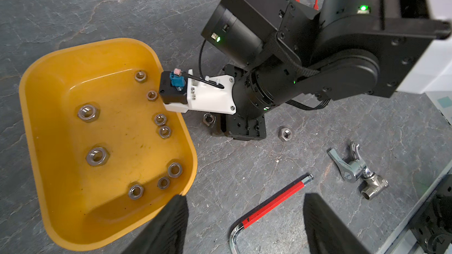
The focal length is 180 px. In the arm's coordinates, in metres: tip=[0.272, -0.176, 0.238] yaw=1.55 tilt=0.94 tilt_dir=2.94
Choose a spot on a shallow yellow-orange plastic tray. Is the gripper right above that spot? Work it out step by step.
Shallow yellow-orange plastic tray: at (90, 212)
Where the gripper would land: (206, 199)
Error right in the image ≈ -0.155 m
Error up in the image ≈ -0.014 m
Image right, in the arm's axes = (cos(yaw), sin(yaw)) = (cos(1.55), sin(1.55)) = (0.021, 1.000)
Image up, in the arm's axes = (-sin(yaw), cos(yaw)) = (-1.000, 0.021)
Move = error right * image right + error up * image up = -0.155 * (0.021, 1.000) + (-0.014) * (-1.000, 0.021) = (0.011, -0.155) m
Target = tip + move = (0.272, -0.176) + (0.011, -0.155) = (0.283, -0.331) m
Length of the move = sqrt(0.011^2 + (-0.155)^2) = 0.155 m
Lined up (within 0.02 m)? 0.155 >= 0.02, so no
